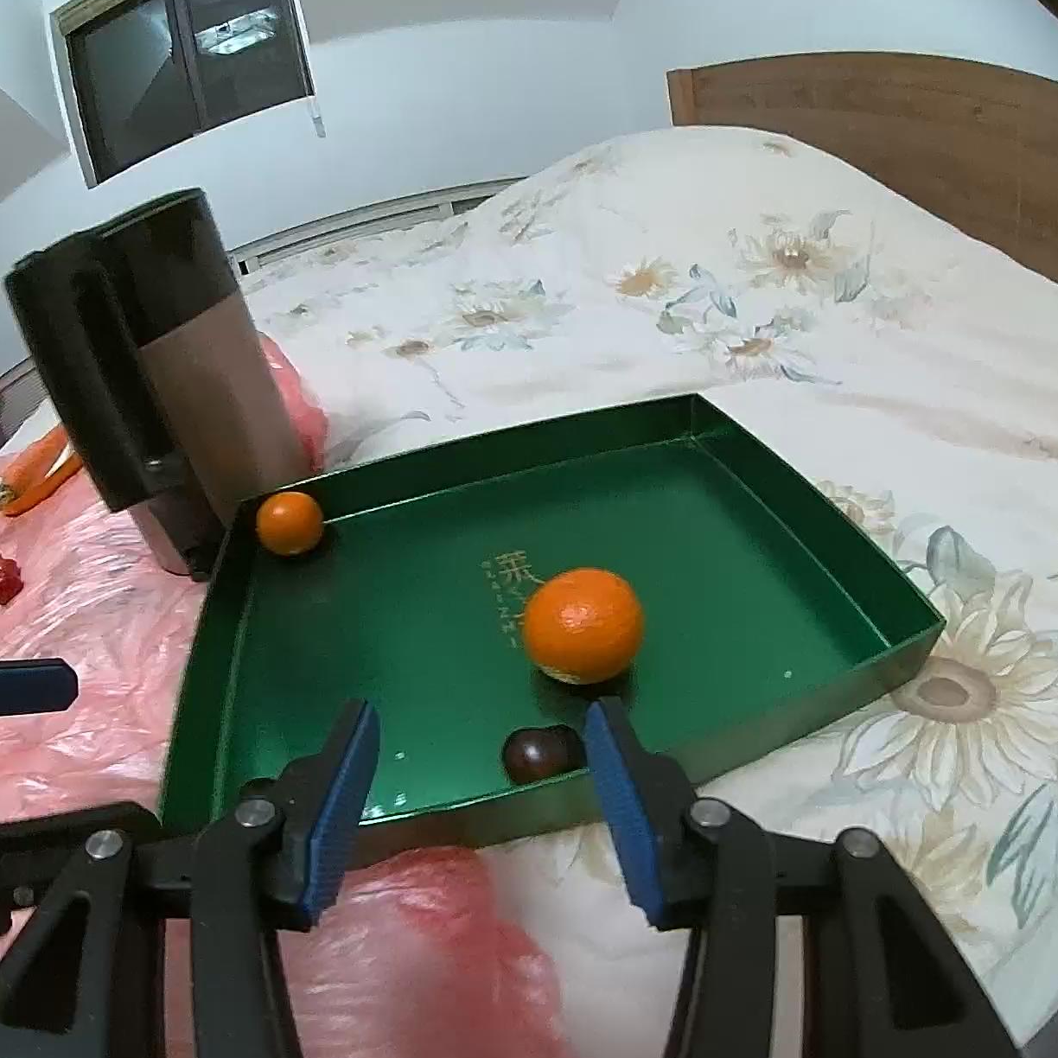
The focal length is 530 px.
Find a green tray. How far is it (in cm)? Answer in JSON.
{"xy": [782, 621], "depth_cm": 20.6}
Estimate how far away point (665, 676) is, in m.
0.198
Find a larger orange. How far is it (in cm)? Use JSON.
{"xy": [581, 626], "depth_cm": 18.0}
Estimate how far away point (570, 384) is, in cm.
38.6
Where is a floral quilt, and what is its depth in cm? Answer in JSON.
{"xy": [878, 396], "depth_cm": 30.9}
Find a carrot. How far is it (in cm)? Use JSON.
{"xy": [28, 501], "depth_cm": 46.0}
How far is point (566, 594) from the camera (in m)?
0.189
